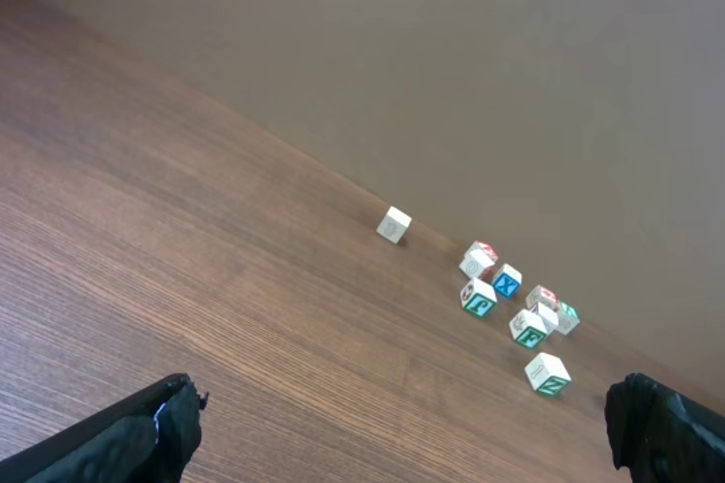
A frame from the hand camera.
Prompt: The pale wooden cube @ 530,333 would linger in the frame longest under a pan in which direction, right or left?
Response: right

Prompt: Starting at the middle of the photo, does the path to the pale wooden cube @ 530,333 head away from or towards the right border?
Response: towards

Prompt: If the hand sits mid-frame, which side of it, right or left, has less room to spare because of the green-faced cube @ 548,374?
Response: right

